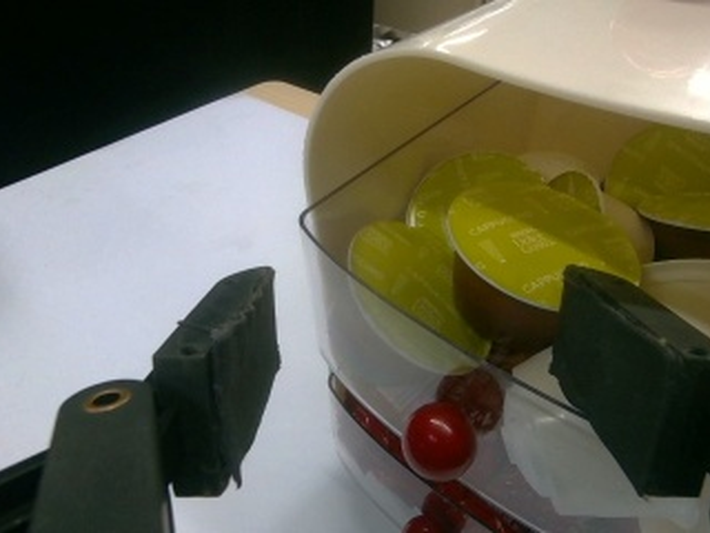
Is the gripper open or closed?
It is open
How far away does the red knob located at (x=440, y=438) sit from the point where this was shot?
10.6cm
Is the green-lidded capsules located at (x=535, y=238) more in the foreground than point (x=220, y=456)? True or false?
false
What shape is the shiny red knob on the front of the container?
Round, like a ball
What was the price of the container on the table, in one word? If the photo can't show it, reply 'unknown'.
Unknown
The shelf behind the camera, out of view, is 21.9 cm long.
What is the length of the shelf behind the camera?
21.9 cm
